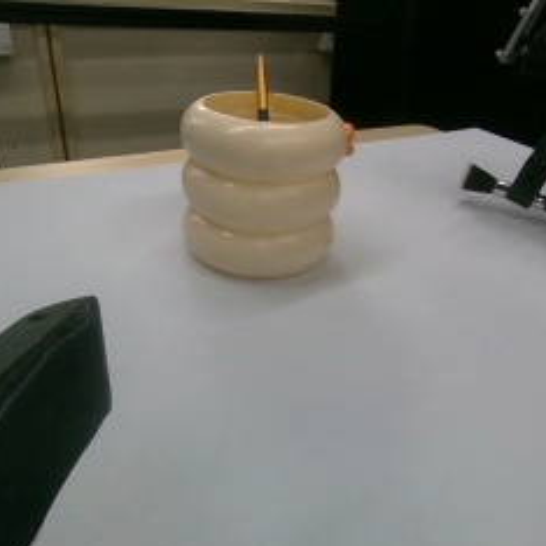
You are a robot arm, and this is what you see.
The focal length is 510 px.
<question>Ignore everything else; how wide is the cup? Use a full sentence.</question>
<answer>The cup has a width of 9.6 centimetres.</answer>
<question>Which is the more distant of the brush seen at (x=481, y=180) and the cup? Use a full sentence.</question>
<answer>From the camera's viewpoint, the farther of the brush seen at (x=481, y=180) and the cup is the brush.</answer>
